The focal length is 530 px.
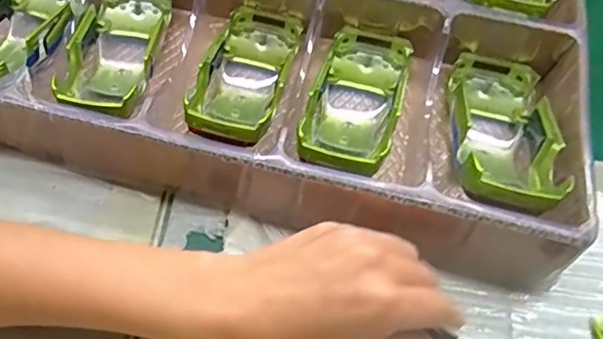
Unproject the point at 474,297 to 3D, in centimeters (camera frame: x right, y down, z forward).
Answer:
(9.4, 7.3, 32.0)

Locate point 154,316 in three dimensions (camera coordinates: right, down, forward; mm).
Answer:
(-71, 70, 242)

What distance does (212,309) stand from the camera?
0.794ft

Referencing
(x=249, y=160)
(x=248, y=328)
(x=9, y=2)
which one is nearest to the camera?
(x=248, y=328)

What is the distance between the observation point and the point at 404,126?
382 millimetres

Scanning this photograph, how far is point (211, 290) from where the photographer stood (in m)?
0.246

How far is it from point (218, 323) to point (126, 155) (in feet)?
0.416

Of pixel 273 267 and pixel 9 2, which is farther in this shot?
pixel 9 2

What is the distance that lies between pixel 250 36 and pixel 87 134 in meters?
0.151

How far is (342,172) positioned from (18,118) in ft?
0.633

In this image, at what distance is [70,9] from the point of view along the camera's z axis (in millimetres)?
361

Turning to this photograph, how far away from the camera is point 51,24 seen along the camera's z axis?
13.53 inches

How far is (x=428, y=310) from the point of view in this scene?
0.248m

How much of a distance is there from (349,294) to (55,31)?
0.871ft

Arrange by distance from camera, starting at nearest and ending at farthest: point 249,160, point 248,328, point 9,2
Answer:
point 248,328, point 249,160, point 9,2

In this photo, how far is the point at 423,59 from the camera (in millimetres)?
390

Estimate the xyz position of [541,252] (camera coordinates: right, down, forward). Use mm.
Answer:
(128, 47, 324)

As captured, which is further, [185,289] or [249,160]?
[249,160]

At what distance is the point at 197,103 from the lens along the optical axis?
328 mm

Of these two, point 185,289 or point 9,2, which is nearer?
point 185,289

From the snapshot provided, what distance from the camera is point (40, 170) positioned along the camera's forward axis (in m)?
0.320

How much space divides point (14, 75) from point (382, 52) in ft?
0.811

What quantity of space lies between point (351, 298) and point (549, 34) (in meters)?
0.239
